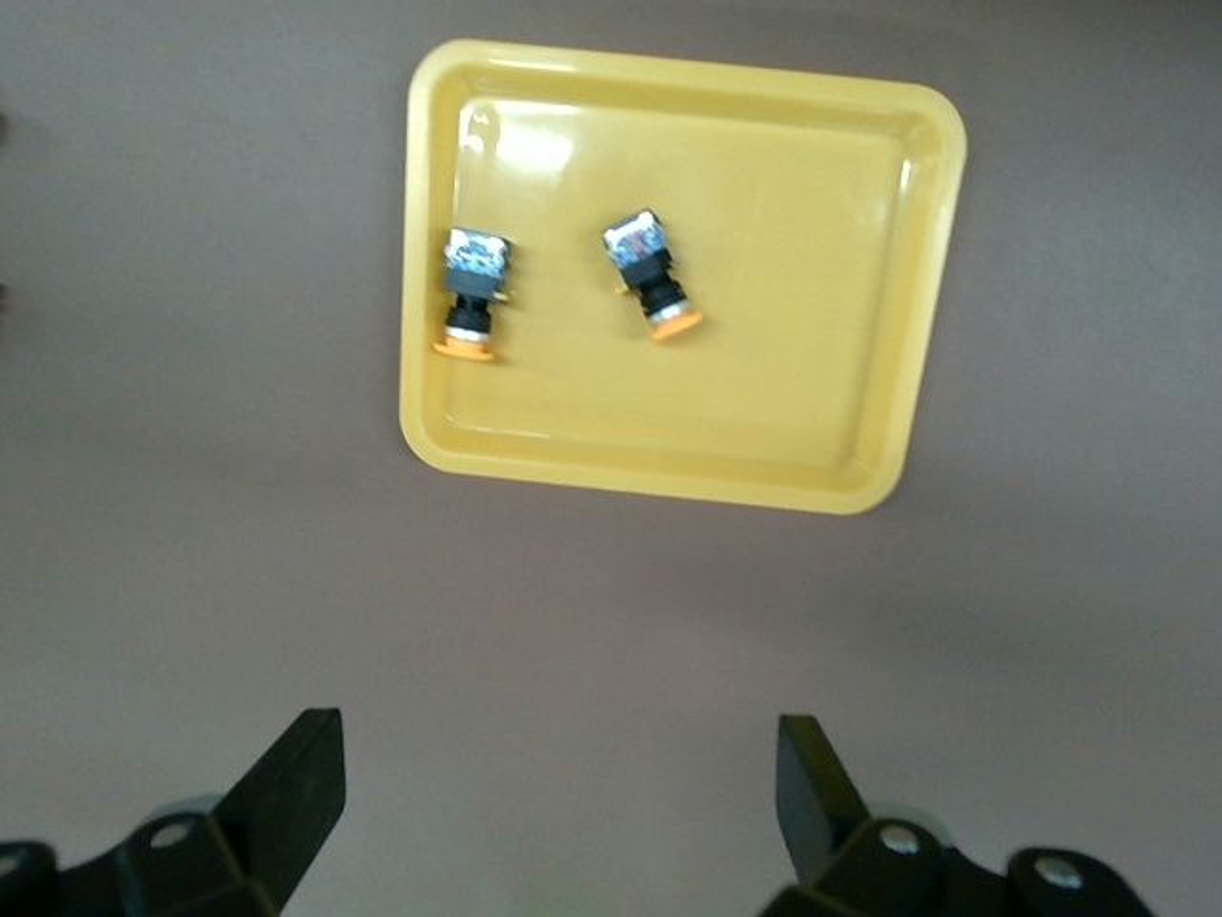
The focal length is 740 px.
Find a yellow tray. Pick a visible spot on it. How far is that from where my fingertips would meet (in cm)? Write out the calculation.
Where the fingertips would meet: at (567, 730), depth ≈ 16.4 cm
Yellow tray: at (804, 190), depth ≈ 47.0 cm
Ahead = object depth − fingertip depth = 47.0 − 16.4 = 30.6 cm
Right of the fingertips ≈ 13.1 cm
Down from the fingertips ≈ -23.3 cm
Straight-line distance = √(ahead² + right² + down²) = √(30.6² + 13.1² + (-23.3)²) = 40.6 cm
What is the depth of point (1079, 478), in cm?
50.8
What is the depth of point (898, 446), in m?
0.491
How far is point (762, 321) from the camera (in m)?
0.492
